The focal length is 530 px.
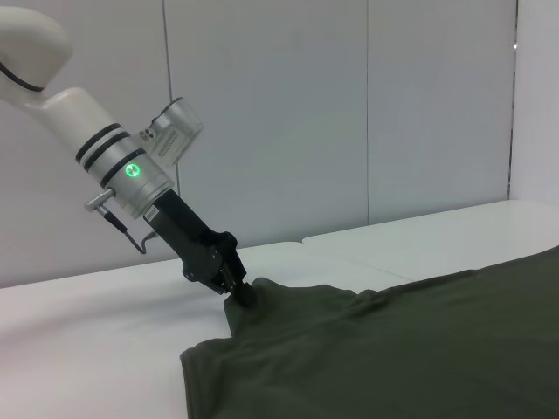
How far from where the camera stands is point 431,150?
1132mm

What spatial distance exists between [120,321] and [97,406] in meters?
0.18

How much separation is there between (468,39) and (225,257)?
0.81 meters

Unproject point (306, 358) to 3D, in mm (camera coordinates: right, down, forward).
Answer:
(19, 131, 471)

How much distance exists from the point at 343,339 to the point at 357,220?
0.58 metres

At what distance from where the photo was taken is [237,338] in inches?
20.52

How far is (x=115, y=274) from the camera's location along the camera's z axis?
2.608 ft

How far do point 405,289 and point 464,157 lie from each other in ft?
2.06

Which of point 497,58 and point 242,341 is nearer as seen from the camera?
point 242,341

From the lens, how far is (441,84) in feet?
3.64

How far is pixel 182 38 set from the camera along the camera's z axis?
2.716 ft

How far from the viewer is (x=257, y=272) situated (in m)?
0.78

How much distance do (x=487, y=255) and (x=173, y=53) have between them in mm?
577

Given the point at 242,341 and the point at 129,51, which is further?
the point at 129,51

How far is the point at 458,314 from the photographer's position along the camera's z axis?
1.900 feet

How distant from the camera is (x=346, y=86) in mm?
996

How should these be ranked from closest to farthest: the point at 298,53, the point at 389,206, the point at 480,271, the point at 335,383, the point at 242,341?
the point at 335,383 < the point at 242,341 < the point at 480,271 < the point at 298,53 < the point at 389,206

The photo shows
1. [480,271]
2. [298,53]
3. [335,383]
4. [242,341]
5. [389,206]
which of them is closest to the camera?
[335,383]

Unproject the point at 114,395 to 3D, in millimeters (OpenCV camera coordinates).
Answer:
(-141, 154, 445)

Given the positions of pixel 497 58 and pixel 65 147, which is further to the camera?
pixel 497 58

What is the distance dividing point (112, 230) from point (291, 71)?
1.336 feet

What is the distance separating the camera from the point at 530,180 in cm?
121.7

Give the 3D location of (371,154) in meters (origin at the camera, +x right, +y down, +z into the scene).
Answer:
(0.174, -0.112, 1.056)
